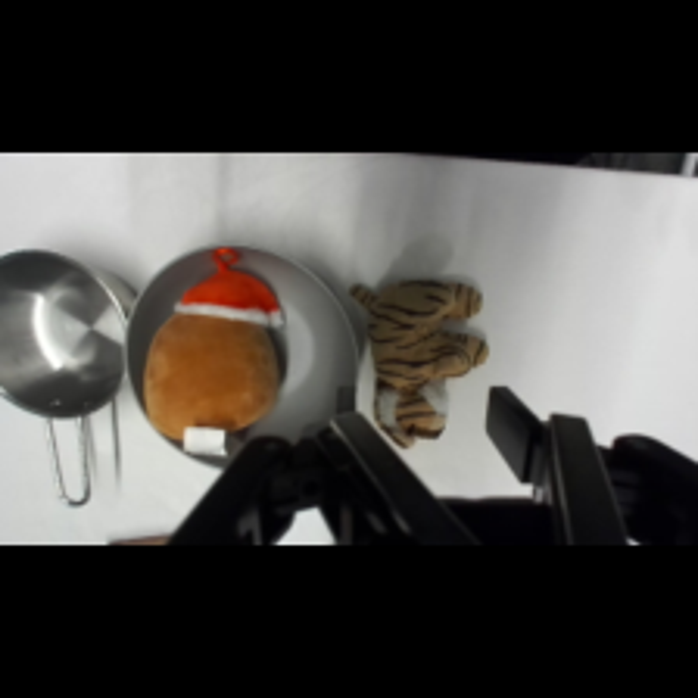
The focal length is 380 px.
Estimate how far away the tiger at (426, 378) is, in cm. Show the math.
True size: about 12.4 cm
Edges: (415, 280), (434, 438)
Size in pixels = sqrt((434 - 415)^2 + (438 - 280)^2) = 159 px
Distance from the camera = focal length * true size / size in pixels = 380 * 12.4 / 159 = 29.6 cm
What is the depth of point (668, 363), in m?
0.33
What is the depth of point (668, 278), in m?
0.31
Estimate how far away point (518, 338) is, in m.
0.33
